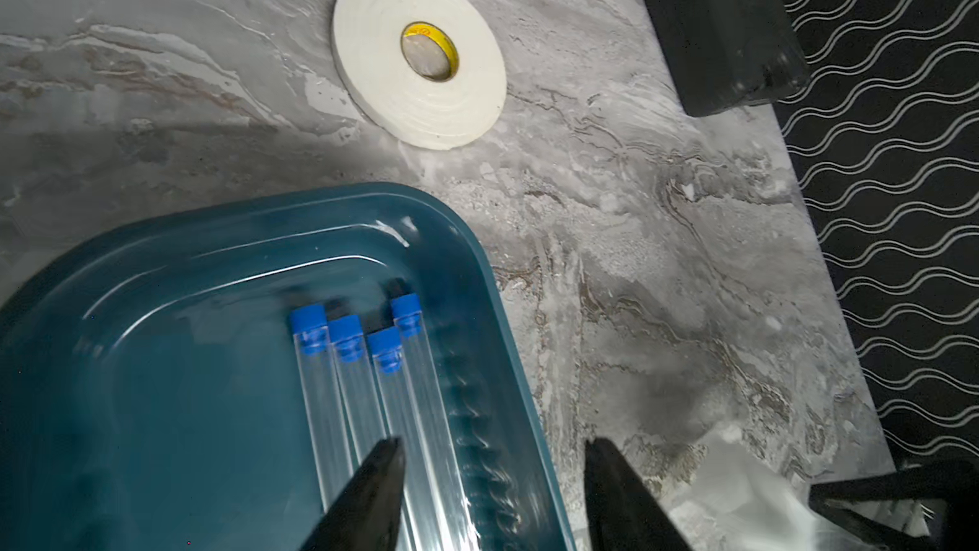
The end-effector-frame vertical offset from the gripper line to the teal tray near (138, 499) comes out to 68mm down.
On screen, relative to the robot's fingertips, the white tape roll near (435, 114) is higher.
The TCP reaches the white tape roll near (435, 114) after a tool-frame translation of 40mm to the left, 30mm up and 206mm forward.
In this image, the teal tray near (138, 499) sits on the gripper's left.
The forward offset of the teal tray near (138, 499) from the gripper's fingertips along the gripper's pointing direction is 35mm.
